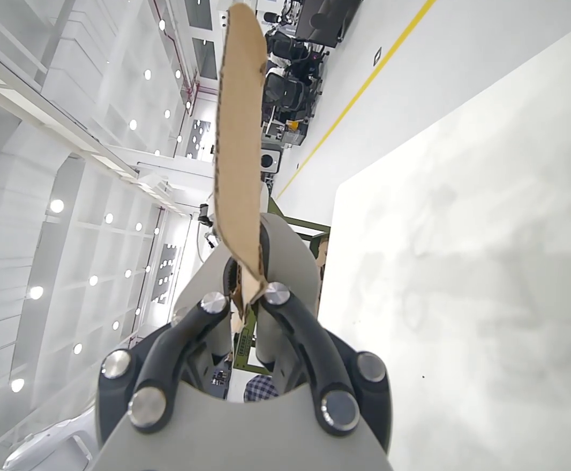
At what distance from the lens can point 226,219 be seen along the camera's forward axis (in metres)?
0.070

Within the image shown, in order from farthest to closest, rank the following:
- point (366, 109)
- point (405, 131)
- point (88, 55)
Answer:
point (88, 55), point (366, 109), point (405, 131)

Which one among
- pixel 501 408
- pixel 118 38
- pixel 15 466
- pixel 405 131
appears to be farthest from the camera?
pixel 118 38

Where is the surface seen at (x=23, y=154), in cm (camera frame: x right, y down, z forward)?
(-356.9, -111.0, 290.1)

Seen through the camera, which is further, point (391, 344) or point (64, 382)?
point (64, 382)

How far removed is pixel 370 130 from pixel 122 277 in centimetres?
573.1

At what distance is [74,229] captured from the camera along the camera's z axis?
12.674ft

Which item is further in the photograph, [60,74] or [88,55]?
[88,55]

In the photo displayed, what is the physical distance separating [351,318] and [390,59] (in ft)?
6.688

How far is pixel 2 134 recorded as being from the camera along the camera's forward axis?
8.631 feet

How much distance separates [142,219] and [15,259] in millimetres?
2968

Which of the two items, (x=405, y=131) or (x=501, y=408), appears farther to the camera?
(x=405, y=131)

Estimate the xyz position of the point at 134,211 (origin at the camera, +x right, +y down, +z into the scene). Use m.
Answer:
(-3.519, -0.552, 5.497)

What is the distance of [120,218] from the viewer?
5030 millimetres

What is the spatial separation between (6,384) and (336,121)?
218.92 inches

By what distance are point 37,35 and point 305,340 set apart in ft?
16.112

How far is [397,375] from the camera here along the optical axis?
1.285 feet

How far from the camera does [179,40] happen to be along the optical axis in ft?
18.675

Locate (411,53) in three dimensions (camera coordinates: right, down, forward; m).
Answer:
(0.791, -1.137, 1.589)

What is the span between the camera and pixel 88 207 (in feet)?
13.457

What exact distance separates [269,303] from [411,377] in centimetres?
37.4

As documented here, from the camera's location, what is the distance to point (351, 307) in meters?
0.560

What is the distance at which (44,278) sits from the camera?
3.455 meters
